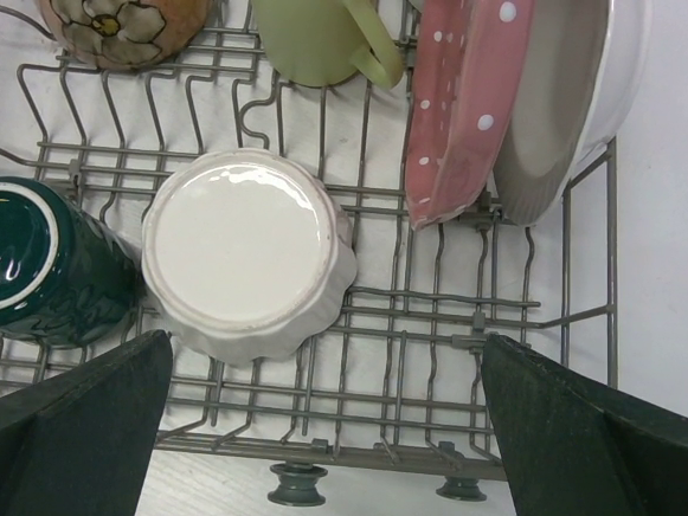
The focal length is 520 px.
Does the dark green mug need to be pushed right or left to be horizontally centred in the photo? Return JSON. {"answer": "right"}
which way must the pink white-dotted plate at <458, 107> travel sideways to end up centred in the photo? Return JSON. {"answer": "left"}
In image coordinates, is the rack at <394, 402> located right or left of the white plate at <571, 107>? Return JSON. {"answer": "left"}
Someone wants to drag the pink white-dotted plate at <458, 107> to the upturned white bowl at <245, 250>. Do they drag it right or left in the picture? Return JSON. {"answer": "left"}
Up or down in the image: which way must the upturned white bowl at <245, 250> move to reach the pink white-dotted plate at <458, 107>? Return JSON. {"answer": "up"}
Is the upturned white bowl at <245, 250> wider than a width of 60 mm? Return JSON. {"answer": true}
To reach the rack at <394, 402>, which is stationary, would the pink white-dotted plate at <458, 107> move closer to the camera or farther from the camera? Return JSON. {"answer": "farther"}
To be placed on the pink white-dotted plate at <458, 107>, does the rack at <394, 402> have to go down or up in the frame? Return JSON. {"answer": "up"}
